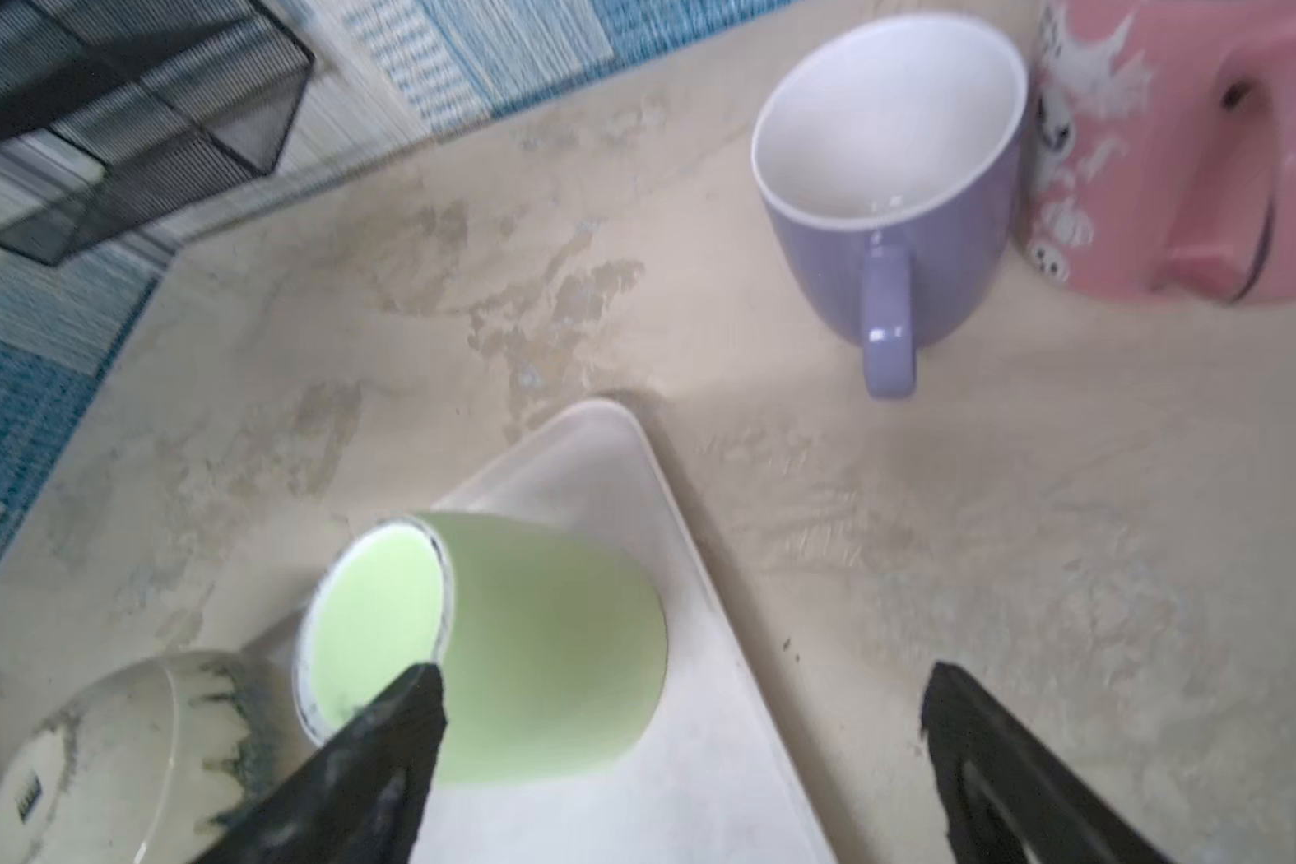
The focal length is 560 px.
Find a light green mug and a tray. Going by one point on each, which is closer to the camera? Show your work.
Light green mug: pixel (487, 595), depth ≈ 15.4 cm
Tray: pixel (695, 811), depth ≈ 19.4 cm
Compare the depths: 15.4 < 19.4
Answer: light green mug
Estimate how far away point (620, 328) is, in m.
0.31
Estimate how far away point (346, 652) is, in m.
0.15
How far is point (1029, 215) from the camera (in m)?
0.21
